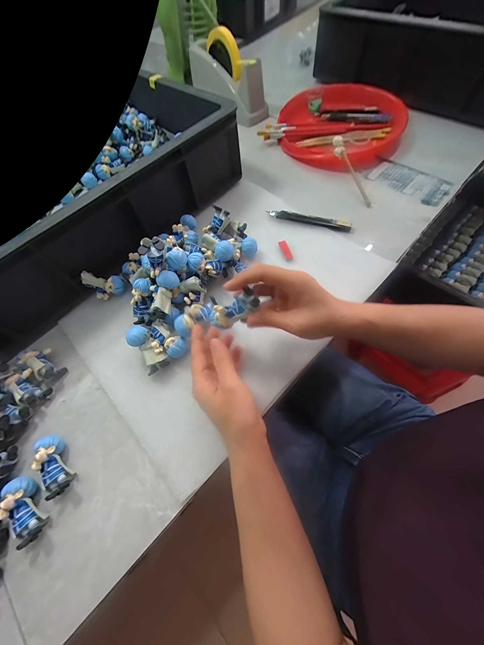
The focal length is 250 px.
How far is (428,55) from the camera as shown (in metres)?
0.432

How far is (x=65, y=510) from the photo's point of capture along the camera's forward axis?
0.265 meters

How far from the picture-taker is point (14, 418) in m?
0.298

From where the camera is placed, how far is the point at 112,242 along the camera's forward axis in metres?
0.380

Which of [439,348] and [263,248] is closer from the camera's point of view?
[439,348]

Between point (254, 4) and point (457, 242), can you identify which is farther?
point (254, 4)

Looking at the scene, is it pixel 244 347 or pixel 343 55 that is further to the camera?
pixel 343 55

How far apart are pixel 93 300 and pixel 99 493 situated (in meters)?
0.260

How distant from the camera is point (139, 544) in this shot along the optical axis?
0.808 ft

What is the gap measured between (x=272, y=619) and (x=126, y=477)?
0.596ft

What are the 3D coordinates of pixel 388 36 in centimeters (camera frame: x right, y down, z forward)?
(31.8, -62.0, 53.4)

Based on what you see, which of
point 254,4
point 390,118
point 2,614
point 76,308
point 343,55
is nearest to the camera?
point 2,614

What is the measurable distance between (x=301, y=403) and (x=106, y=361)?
0.363 meters

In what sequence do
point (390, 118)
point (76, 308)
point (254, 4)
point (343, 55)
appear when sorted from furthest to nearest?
point (254, 4) > point (343, 55) > point (390, 118) > point (76, 308)

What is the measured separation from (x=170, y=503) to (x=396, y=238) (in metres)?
0.478

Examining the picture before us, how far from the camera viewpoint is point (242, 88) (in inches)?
21.05

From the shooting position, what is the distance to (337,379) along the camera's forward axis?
460mm

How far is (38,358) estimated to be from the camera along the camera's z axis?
325mm

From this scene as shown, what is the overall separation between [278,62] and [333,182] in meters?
0.622

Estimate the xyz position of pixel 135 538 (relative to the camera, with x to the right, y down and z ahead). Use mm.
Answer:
(-108, 218, 249)

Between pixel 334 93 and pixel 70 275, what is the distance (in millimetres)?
724

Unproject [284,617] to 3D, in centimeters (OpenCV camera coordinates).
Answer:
(3.5, 24.1, 20.1)

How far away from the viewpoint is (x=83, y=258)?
365 mm
